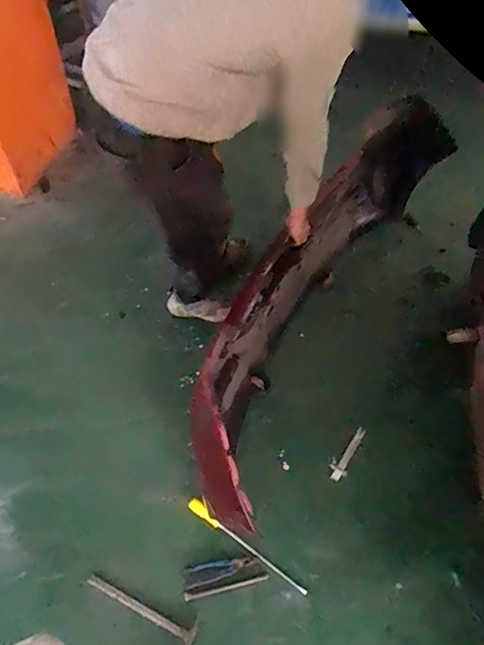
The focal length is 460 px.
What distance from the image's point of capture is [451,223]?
80.58 inches

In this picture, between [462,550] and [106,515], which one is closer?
[462,550]

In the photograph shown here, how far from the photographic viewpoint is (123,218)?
1.945 metres

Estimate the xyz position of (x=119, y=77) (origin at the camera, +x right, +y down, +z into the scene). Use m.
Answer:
(-0.258, -0.514, 0.966)

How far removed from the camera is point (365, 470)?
4.685 feet

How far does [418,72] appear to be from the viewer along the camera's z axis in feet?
5.472

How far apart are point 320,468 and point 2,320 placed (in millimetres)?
1381

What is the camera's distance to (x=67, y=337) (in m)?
1.802

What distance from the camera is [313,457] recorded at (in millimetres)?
1476

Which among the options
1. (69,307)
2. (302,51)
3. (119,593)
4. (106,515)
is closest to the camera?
(302,51)

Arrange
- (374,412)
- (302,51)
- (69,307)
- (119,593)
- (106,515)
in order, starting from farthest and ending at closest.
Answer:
(69,307)
(374,412)
(106,515)
(119,593)
(302,51)

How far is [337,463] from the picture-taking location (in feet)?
4.769

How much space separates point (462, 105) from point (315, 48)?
105.7 cm

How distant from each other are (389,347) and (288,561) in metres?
0.722

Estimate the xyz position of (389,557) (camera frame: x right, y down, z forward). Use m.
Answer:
(0.411, 0.655, 1.283)

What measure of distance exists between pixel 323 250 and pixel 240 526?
47.98 inches

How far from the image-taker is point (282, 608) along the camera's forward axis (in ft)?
3.967

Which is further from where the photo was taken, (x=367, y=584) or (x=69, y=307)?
(x=69, y=307)

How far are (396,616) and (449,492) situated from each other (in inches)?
13.91

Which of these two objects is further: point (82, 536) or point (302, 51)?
point (82, 536)

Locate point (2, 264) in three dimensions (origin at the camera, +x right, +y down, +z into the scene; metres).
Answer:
(-1.026, -0.248, 1.971)

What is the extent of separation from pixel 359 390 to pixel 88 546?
932mm

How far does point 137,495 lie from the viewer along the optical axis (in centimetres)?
137.1
